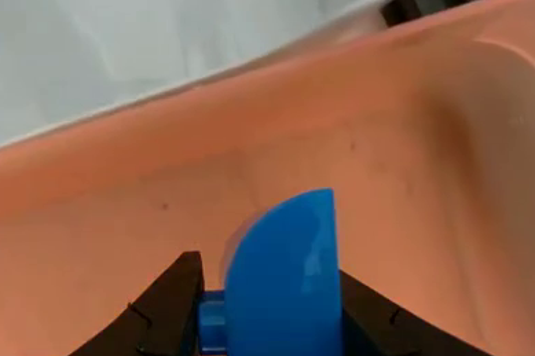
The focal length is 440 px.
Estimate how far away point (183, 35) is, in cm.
14.2
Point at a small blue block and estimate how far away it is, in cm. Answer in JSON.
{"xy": [284, 290], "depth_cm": 7.3}
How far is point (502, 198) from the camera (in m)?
0.13
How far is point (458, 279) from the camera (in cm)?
14.0
